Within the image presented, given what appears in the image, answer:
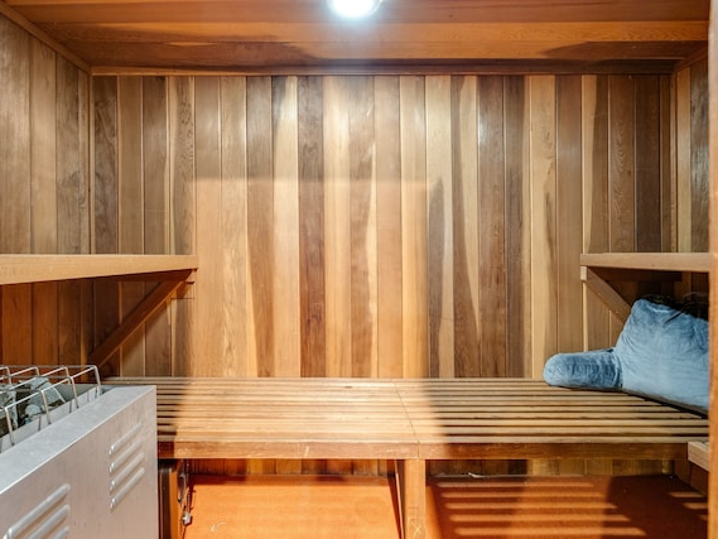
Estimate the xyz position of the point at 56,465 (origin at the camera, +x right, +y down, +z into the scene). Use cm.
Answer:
(-43, 28, 68)

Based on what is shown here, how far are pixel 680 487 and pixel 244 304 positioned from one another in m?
1.71

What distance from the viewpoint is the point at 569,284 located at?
1.80m

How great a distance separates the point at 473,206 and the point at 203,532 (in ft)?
4.61

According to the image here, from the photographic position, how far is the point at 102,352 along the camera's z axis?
1.75m

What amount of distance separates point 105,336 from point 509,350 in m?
1.50

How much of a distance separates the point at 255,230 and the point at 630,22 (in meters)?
1.37

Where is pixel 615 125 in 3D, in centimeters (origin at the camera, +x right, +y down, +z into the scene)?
(93, -53, 179)

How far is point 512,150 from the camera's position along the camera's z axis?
1.78 m

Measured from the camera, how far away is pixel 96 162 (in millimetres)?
1758

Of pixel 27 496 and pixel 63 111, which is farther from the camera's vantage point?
pixel 63 111

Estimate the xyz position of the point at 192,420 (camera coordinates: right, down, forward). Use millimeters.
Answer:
(-466, 423, 1343)

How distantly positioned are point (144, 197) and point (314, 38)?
834 millimetres

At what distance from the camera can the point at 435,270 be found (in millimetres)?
1787

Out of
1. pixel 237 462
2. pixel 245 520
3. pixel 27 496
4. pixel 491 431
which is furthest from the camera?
pixel 237 462

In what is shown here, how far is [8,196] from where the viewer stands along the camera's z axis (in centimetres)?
136

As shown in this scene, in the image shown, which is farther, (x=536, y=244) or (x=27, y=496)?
(x=536, y=244)

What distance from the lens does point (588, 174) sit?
179 centimetres

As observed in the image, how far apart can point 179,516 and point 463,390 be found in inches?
37.7

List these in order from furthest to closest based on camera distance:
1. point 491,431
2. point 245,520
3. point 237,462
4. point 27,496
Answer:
point 237,462, point 245,520, point 491,431, point 27,496

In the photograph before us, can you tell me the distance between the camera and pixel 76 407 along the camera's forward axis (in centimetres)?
91

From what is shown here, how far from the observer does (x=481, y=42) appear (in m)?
1.57

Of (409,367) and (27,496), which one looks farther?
(409,367)
